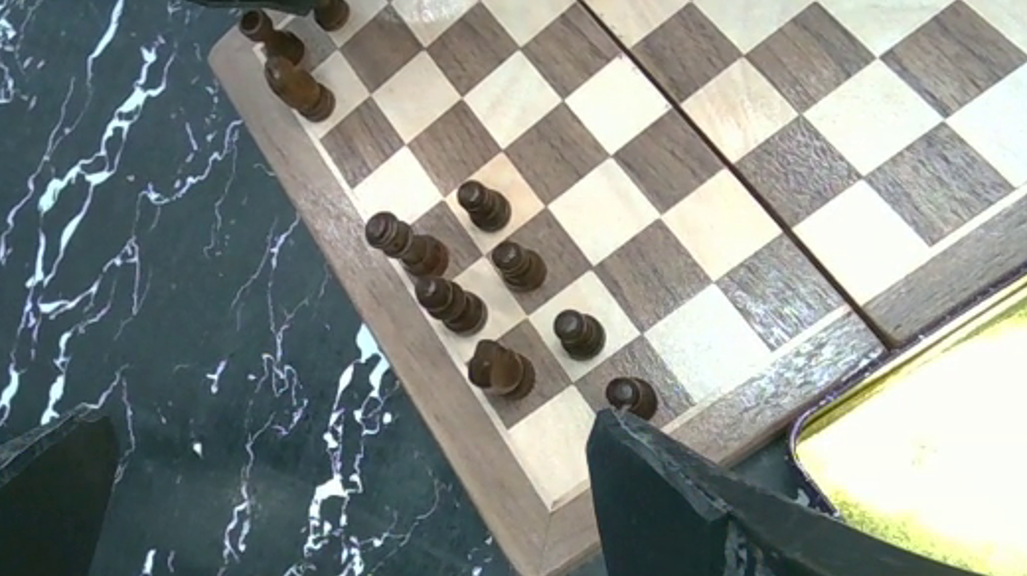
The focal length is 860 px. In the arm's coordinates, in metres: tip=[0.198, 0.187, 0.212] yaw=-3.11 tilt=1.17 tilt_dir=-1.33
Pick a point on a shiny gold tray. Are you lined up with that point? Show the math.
Shiny gold tray: pixel (1020, 452)
Spot straight below the gripper: (596, 488)
Offset right in the picture ~ 0.133 m
Offset up in the picture ~ 0.006 m
Picture right, in the arm's axes = (cos(yaw), sin(yaw)) = (cos(-3.11), sin(-3.11)) = (-1.000, -0.032)
Picture up, in the arm's axes = (-sin(yaw), cos(yaw)) = (0.032, -1.000)
Move = offset right * picture right + offset up * picture up = 0.133 * (-1.000, -0.032) + 0.006 * (0.032, -1.000) = (-0.133, -0.010) m
Goal = tip + move = (0.198, 0.187) + (-0.133, -0.010) = (0.065, 0.177) m
Distance to move = sqrt((-0.133)**2 + (-0.010)**2) = 0.133 m
Lined up (within 0.02 m)? 0.133 >= 0.02, so no
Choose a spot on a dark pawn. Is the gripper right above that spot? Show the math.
Dark pawn: pixel (415, 249)
Spot straight below the gripper: (596, 488)
Offset right in the picture ~ -0.052 m
Offset up in the picture ~ 0.088 m
Picture right, in the arm's axes = (cos(yaw), sin(yaw)) = (cos(-3.11), sin(-3.11)) = (-1.000, -0.032)
Picture up, in the arm's axes = (-sin(yaw), cos(yaw)) = (0.032, -1.000)
Move = offset right * picture right + offset up * picture up = -0.052 * (-1.000, -0.032) + 0.088 * (0.032, -1.000) = (0.055, -0.086) m
Goal = tip + move = (0.198, 0.187) + (0.055, -0.086) = (0.253, 0.101) m
Distance to move = sqrt(0.055**2 + (-0.086)**2) = 0.102 m
Lined up (within 0.02 m)? 0.102 >= 0.02, so no
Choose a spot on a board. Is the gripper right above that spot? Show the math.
Board: pixel (490, 91)
Spot straight below the gripper: (596, 488)
Offset right in the picture ~ -0.026 m
Offset up in the picture ~ 0.156 m
Picture right, in the arm's axes = (cos(yaw), sin(yaw)) = (cos(-3.11), sin(-3.11)) = (-1.000, -0.032)
Picture up, in the arm's axes = (-sin(yaw), cos(yaw)) = (0.032, -1.000)
Move = offset right * picture right + offset up * picture up = -0.026 * (-1.000, -0.032) + 0.156 * (0.032, -1.000) = (0.031, -0.155) m
Goal = tip + move = (0.198, 0.187) + (0.031, -0.155) = (0.229, 0.032) m
Distance to move = sqrt(0.031**2 + (-0.155)**2) = 0.158 m
Lined up (within 0.02 m)? 0.158 >= 0.02, so no
